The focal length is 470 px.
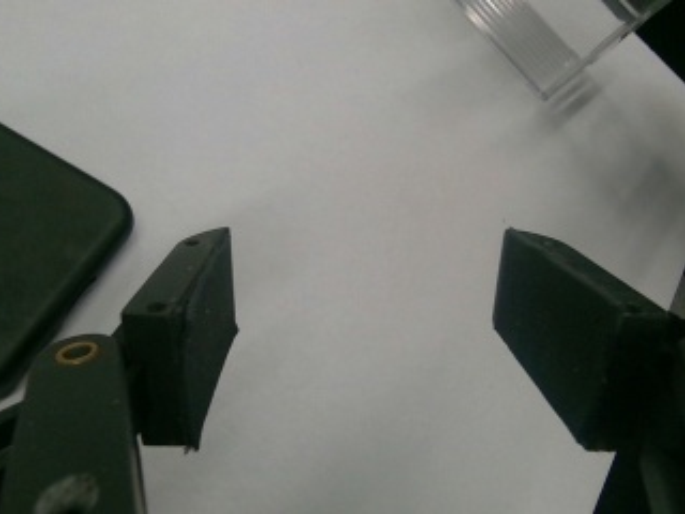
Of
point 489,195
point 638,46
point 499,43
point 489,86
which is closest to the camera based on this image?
point 489,195

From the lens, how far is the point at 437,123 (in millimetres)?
274

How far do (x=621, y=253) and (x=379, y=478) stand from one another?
230 mm

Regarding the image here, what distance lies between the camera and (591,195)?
1.041ft

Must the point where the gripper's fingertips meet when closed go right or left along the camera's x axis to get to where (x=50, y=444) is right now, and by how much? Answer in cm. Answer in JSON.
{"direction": "left", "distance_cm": 3.7}

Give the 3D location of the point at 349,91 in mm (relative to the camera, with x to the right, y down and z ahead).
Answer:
(4, -90, 252)

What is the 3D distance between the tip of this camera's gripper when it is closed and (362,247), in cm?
9.9

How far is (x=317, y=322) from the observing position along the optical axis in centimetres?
18.5

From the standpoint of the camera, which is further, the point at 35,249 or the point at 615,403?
the point at 35,249

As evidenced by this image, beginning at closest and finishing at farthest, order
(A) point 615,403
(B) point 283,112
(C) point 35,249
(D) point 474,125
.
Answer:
(A) point 615,403 < (C) point 35,249 < (B) point 283,112 < (D) point 474,125

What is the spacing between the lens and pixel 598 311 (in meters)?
0.075

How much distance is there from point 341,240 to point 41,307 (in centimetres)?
11.8

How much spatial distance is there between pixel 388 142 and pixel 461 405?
0.136 meters

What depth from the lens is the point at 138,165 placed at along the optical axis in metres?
0.177

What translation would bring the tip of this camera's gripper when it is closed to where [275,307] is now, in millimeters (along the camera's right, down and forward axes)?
(-30, 17, 67)

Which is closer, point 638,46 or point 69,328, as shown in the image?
point 69,328

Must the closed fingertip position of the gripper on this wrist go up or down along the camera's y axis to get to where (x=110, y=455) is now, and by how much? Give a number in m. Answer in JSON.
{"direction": "down", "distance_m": 0.020}

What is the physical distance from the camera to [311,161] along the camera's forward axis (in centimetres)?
21.9

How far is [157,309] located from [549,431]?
20.3 centimetres

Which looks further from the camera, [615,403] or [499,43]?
[499,43]

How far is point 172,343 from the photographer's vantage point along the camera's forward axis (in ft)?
0.232

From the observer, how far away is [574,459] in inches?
8.52

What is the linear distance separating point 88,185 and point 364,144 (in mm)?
134

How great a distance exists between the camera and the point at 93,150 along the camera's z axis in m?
0.172

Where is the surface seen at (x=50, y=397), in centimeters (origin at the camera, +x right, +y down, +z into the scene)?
(-3.8, 1.8, 5.8)

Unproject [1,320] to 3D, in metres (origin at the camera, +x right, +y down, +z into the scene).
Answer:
(-0.098, 0.018, 0.128)

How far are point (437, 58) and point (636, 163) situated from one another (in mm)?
183
